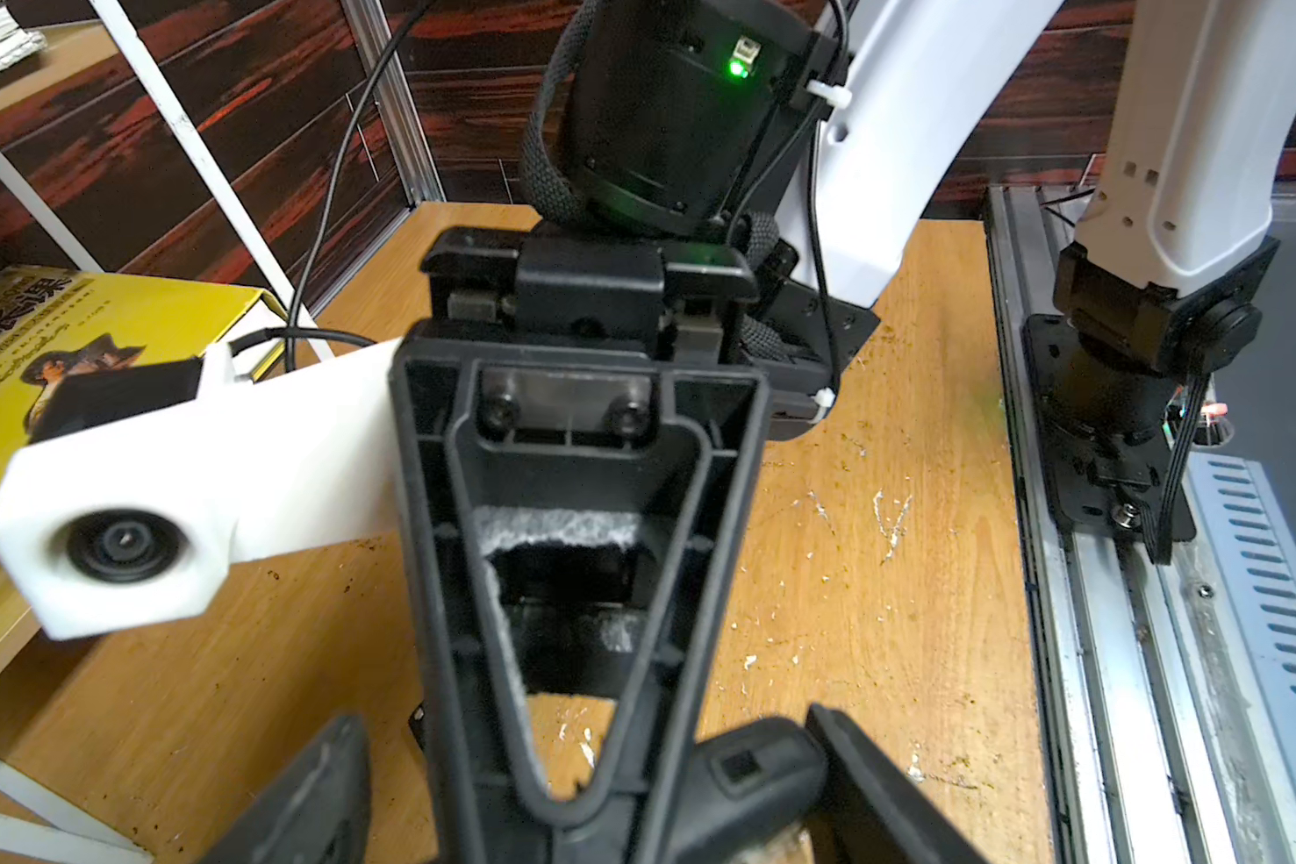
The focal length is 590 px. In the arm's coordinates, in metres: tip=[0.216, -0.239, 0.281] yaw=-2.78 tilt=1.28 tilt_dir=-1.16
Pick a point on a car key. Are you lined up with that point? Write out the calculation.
Car key: at (742, 769)
Where the gripper would land if lowered vertically: (577, 737)
Offset right in the image ≈ 0.025 m
Offset up in the image ≈ -0.008 m
Image right, in the arm's axes = (cos(yaw), sin(yaw)) = (cos(-2.78), sin(-2.78)) = (-0.935, -0.354)
Image up, in the arm's axes = (-sin(yaw), cos(yaw)) = (0.354, -0.935)
Move = offset right * image right + offset up * image up = 0.025 * (-0.935, -0.354) + (-0.008) * (0.354, -0.935) = (-0.026, -0.001) m
Target = tip + move = (0.216, -0.239) + (-0.026, -0.001) = (0.190, -0.240) m
Length of the move = sqrt((-0.026)^2 + (-0.001)^2) = 0.026 m
Lined up (within 0.02 m)? 0.026 >= 0.02, so no
